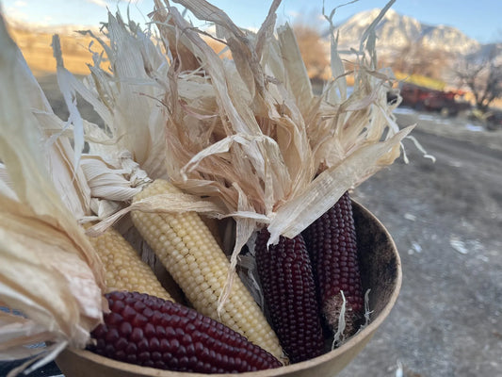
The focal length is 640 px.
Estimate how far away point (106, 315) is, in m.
0.423
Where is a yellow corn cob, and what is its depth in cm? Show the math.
Location: (202, 269)
Opposite edges: (139, 193), (283, 359)
Apparent span = √((283 - 139)² + (359 - 193)²) = 220 px
Physical span ≈ 15.6 cm
Depth = focal length · physical span / apparent span = 640 · 15.6 / 220 = 45.4 cm
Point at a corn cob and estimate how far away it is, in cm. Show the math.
Location: (173, 337)
Opposite edges: (100, 324), (281, 364)
Apparent span = √((281 - 100)² + (364 - 324)²) = 185 px
Physical span ≈ 12.4 cm
Depth = focal length · physical span / apparent span = 640 · 12.4 / 185 = 42.9 cm
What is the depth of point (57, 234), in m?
0.421
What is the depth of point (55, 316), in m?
0.414
